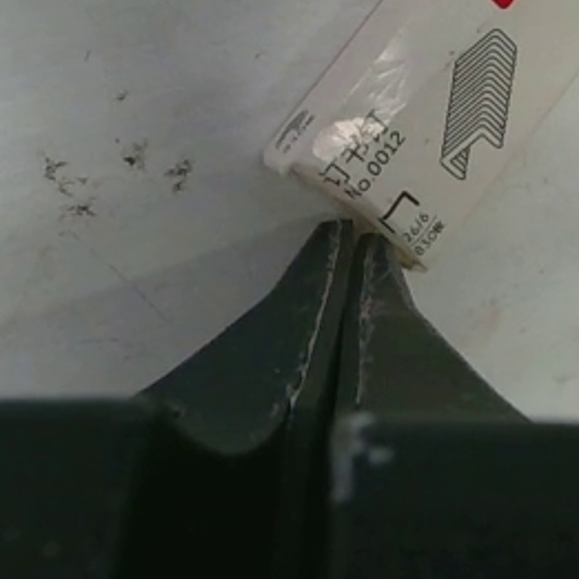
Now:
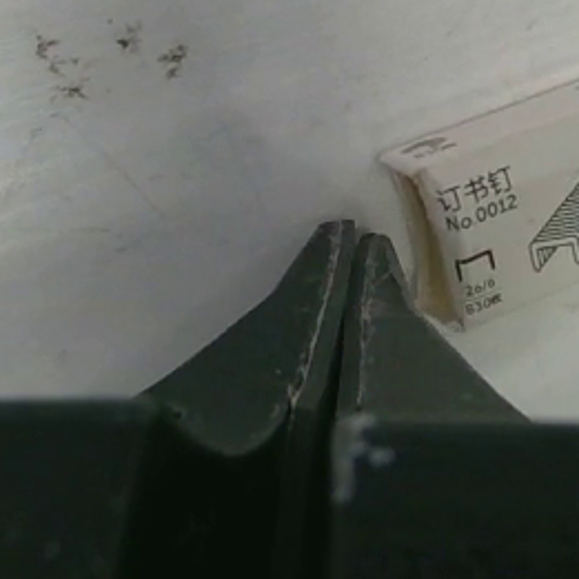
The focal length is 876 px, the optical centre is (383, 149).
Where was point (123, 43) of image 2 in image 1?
[129, 160]
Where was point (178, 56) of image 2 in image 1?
[184, 170]
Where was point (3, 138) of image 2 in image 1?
[13, 258]
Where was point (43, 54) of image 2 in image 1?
[51, 175]
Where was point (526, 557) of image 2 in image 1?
on the gripper
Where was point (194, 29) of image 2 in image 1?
[199, 144]
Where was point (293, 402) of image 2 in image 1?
on the gripper
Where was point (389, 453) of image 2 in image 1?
on the gripper
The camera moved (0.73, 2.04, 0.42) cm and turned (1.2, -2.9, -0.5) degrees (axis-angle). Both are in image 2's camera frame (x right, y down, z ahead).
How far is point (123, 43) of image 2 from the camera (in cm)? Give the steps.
Same point in image 1: (129, 160)
Lens distortion: small
Corrected for the turn = (129, 160) rotated by (-1.2, 2.9, 0.5) degrees = (176, 176)
Shift in y = 176 − 43 = 133 px
Pixels from centre = 176 − 149 = 27 px
Depth = (focal length × move down − pixels from centre × move ahead) ÷ shift = (876 × 2.04 − 27 × 0.42) ÷ 133 = (1787.04 − 11.34) ÷ 133 = 1775.7 ÷ 133 = 13.4 cm
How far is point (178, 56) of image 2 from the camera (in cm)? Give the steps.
Same point in image 1: (184, 170)
Lens distortion: small
Corrected for the turn = (184, 170) rotated by (-1.2, 2.9, 0.5) degrees = (230, 187)
Shift in y = 187 − 56 = 131 px
Pixels from centre = 187 − 149 = 38 px
Depth = (focal length × move down − pixels from centre × move ahead) ÷ shift = (876 × 2.04 − 38 × 0.42) ÷ 131 = (1787.04 − 15.96) ÷ 131 = 1771.08 ÷ 131 = 13.5 cm
